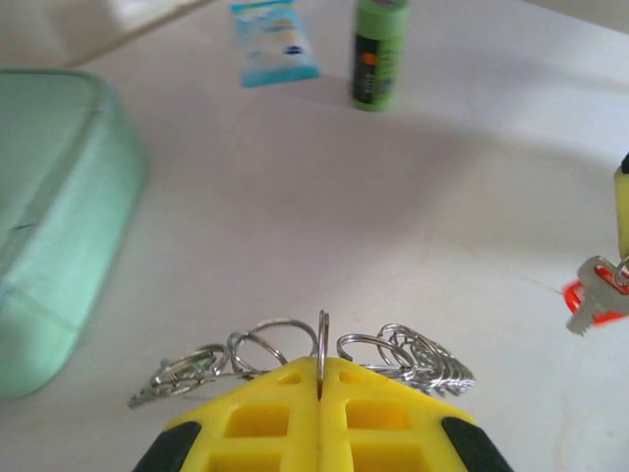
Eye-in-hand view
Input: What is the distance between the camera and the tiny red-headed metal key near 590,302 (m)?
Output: approx. 0.166 meters
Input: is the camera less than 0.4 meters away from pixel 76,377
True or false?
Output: true
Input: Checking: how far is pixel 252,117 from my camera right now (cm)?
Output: approx. 42.5 centimeters
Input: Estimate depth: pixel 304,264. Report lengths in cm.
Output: approx. 32.0 centimeters
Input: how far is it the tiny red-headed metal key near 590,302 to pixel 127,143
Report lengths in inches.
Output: approx. 13.8 inches
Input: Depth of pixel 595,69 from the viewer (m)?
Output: approx. 0.468 meters
